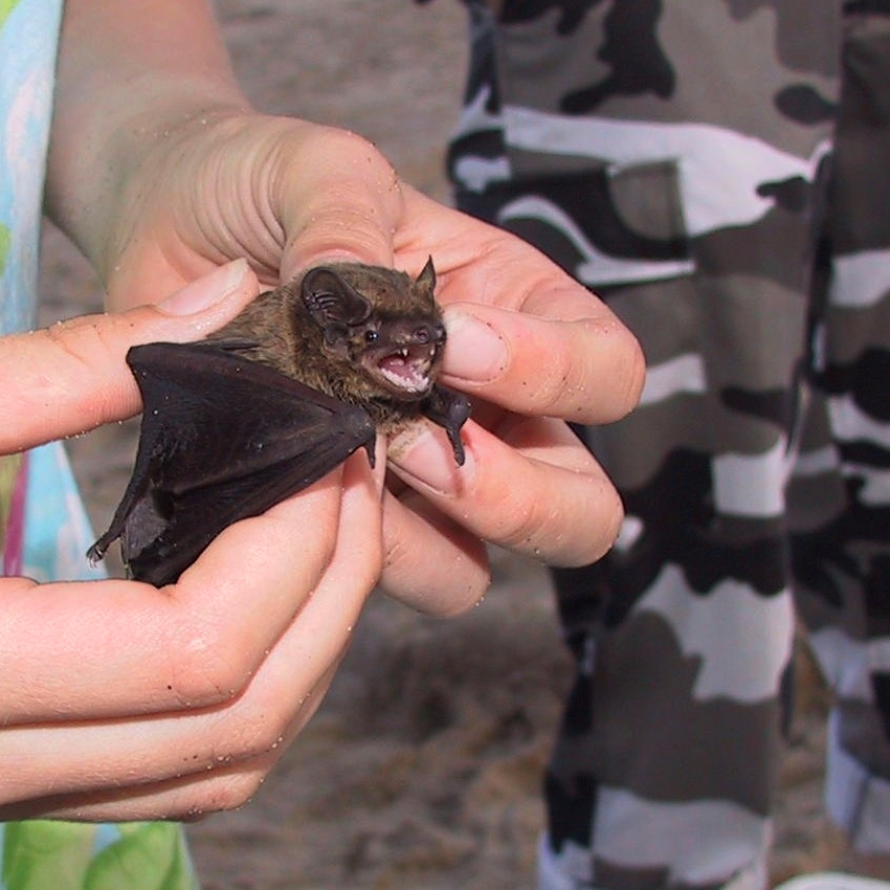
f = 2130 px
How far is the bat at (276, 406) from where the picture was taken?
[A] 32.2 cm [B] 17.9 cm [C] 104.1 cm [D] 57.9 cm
[A]
